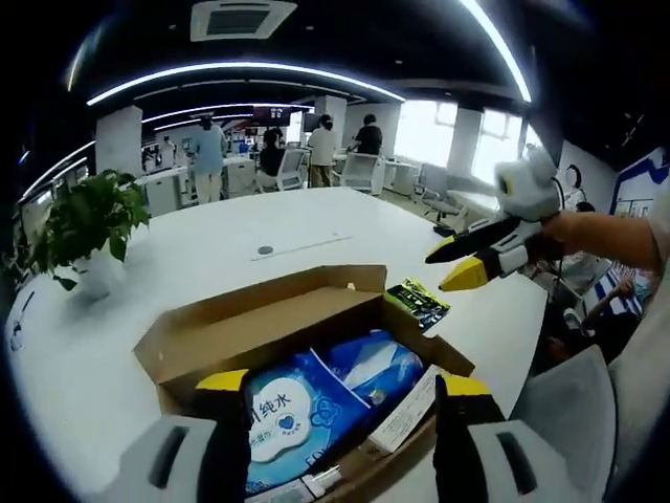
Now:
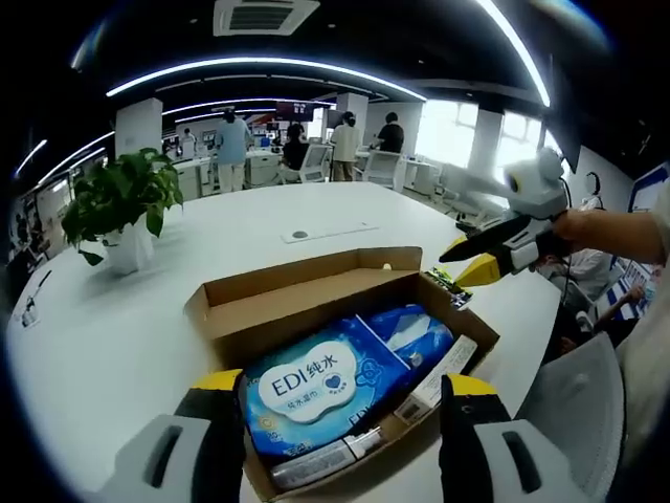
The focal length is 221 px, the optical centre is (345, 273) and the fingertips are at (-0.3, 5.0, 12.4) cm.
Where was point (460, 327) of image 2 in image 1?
[430, 355]
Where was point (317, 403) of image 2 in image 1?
[272, 444]
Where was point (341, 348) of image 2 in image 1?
[295, 385]
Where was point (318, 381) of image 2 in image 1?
[272, 422]
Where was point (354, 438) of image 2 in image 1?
[312, 477]
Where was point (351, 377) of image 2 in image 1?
[305, 417]
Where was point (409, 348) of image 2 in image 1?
[369, 385]
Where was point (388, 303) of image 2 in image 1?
[351, 329]
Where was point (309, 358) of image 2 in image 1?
[262, 397]
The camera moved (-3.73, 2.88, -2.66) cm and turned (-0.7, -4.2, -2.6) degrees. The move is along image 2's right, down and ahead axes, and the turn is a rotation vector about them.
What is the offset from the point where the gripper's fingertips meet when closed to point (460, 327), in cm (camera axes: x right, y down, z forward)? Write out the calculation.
Match in image 1: (430, 355)
Lens distortion: noticeable, but triangulation still works here
Corrected for the turn = (430, 355) rotated by (0.7, 4.2, 2.6) degrees = (445, 359)
Shift in y = 359 - 327 = 32 px
Pixels from centre = 359 - 273 = 86 px
Depth = (focal length × move down - pixels from centre × move ahead) / shift = (221 × 2.88 - 86 × (-2.66)) / 32 = (636.48 - (-228.76)) / 32 = 865.24 / 32 = 27.0 cm
Right of the camera ≈ 15.8 cm
Down from the camera ≈ 7.4 cm
From the fingertips = (right, down, depth) - fingertips = (15.8, 7.4, 27.0) - (-0.3, 5.0, 12.4) = (16.1, 2.4, 14.6) cm
Between the fingers? no
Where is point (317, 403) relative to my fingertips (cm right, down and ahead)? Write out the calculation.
Match in image 1: (272, 444)
Lens distortion: too large to triangulate
Estimated depth ≈ 18.7 cm
Right of the camera ≈ -2.7 cm
Down from the camera ≈ 12.6 cm
From the fingertips = (right, down, depth) - fingertips = (-2.7, 12.6, 18.7) - (-0.3, 5.0, 12.4) = (-2.4, 7.6, 6.3) cm
Between the fingers? no
